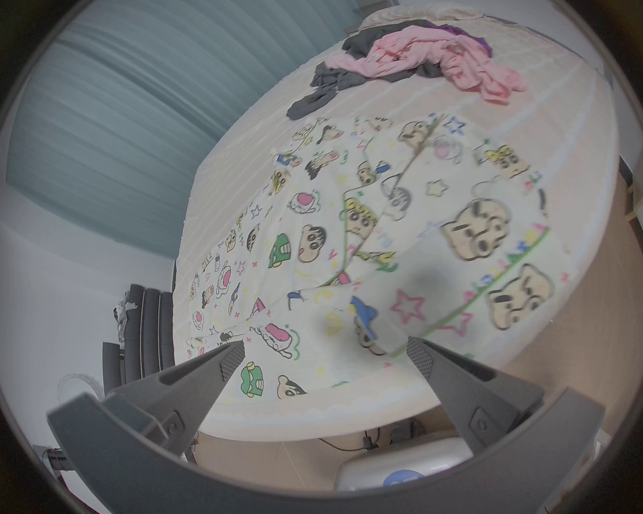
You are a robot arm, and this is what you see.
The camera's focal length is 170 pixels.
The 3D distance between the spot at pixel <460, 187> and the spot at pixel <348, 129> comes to 0.200 m.
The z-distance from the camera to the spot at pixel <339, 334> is 0.151 m.
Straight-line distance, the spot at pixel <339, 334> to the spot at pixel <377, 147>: 0.217 m.
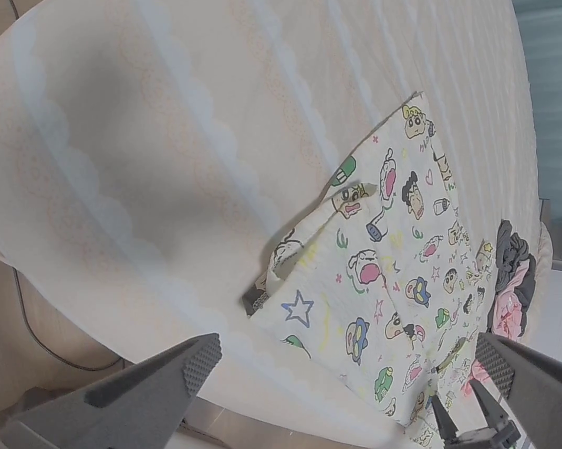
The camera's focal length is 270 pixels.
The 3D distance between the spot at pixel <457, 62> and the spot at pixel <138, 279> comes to 0.509 m.
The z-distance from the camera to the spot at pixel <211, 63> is 0.156 m.
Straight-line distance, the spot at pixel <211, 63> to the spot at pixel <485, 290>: 0.685 m.
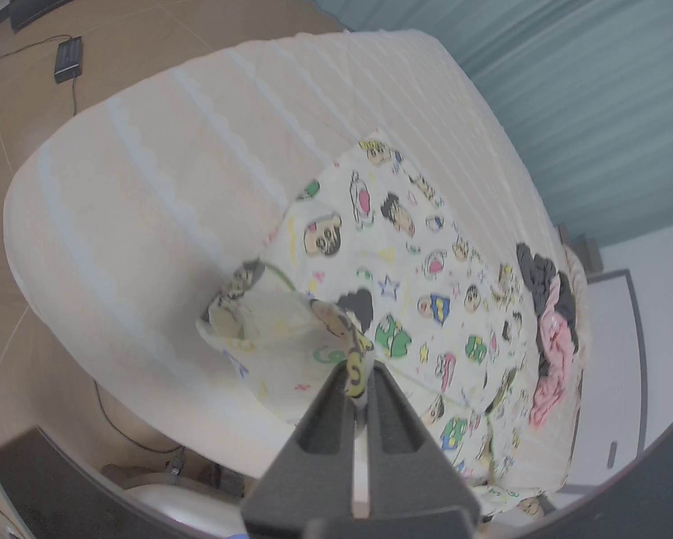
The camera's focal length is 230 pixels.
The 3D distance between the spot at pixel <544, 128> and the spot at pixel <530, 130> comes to 0.095 m.
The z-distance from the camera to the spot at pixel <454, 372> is 0.272 m.
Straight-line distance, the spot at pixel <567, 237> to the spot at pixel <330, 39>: 2.085 m.
